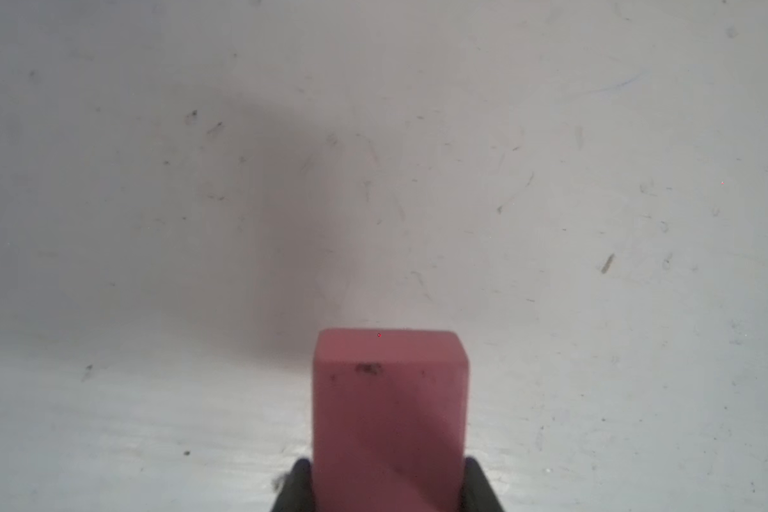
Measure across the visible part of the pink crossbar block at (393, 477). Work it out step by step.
Physical size ≈ 2.8 cm
Edges: (313, 477), (462, 477)
Size in the image = 462 - 313 = 149 px
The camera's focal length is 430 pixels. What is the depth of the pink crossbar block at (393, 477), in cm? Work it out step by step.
Distance from the camera = focal length · physical size / size in the image = 430 · 2.8 / 149 = 8.1 cm
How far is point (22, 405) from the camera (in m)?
0.126
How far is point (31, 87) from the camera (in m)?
0.123
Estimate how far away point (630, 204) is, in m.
0.169
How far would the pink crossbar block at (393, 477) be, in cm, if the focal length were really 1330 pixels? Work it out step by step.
Distance from the camera = focal length · physical size / size in the image = 1330 · 2.8 / 149 = 25.0 cm
